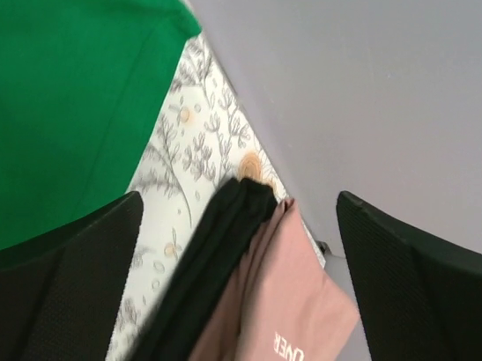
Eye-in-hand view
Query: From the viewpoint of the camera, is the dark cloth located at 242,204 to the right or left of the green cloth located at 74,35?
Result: Right
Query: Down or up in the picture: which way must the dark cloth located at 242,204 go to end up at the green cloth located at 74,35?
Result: Up
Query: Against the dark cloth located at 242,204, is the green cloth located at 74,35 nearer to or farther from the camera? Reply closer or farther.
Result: Closer
